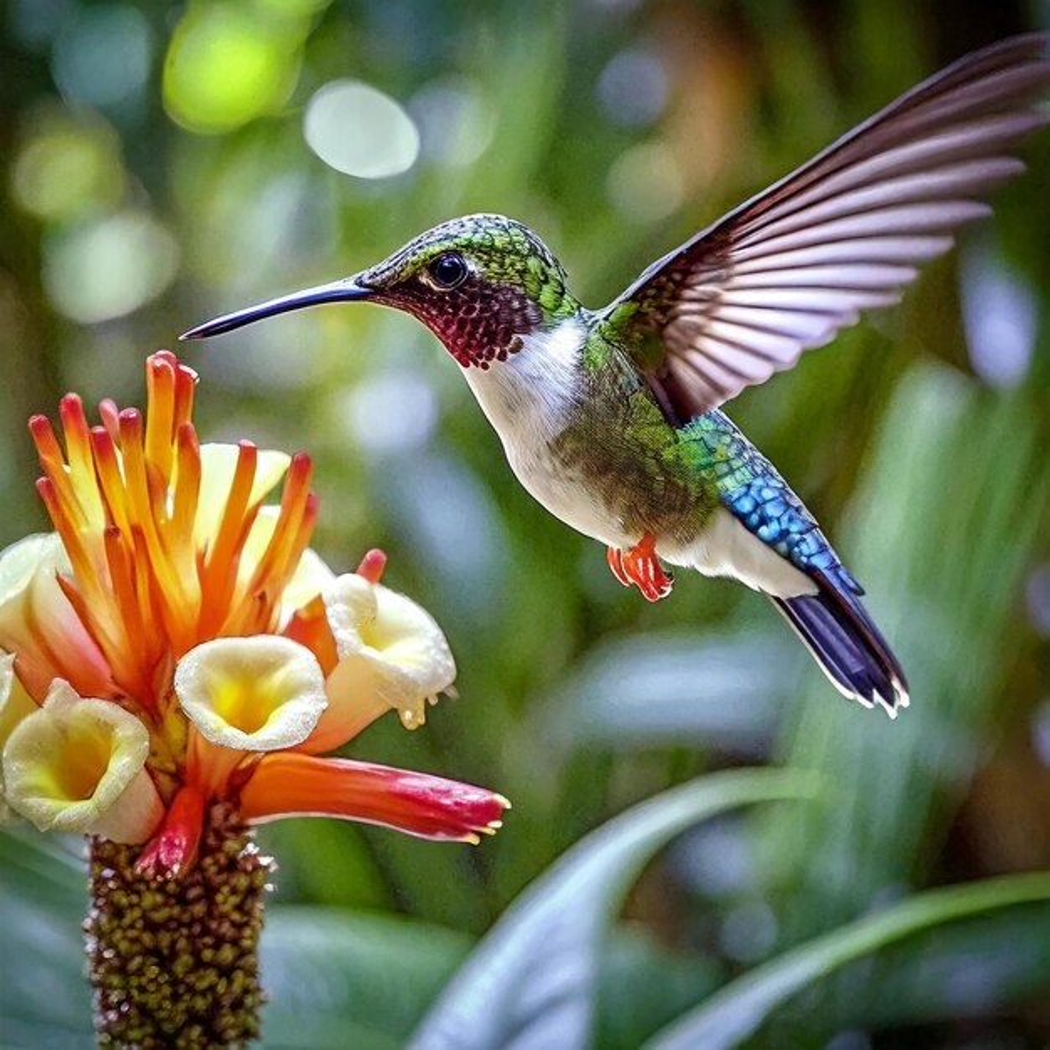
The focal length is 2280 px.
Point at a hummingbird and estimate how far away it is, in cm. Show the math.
Position in the image: (713, 343)
Endpoints: (512, 470), (1042, 121)
Apparent size = sqrt((1042 - 512)**2 + (470 - 121)**2) = 635 px
True size ~ 7.1 cm
Distance from the camera = focal length * true size / apparent size = 2280 * 7.1 / 635 = 25.5 cm
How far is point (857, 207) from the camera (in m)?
0.238
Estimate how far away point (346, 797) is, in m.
0.268
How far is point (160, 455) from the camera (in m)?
0.273
